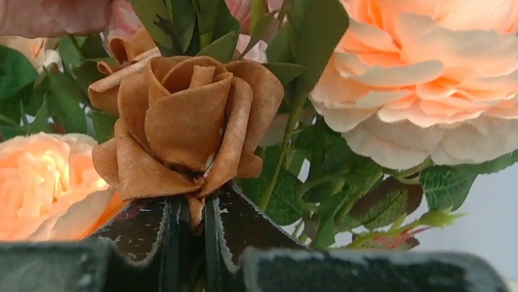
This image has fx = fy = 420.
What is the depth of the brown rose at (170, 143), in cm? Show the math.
Real size: about 3.5 cm
Opposite edges: (155, 196), (197, 57)
Size in pixels = sqrt((197 - 155)^2 + (196 - 57)^2) = 145 px
Distance = focal length * real size / size in pixels = 420 * 3.5 / 145 = 10.1 cm
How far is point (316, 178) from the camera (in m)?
0.172
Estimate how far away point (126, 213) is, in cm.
9.2
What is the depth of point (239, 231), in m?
0.080
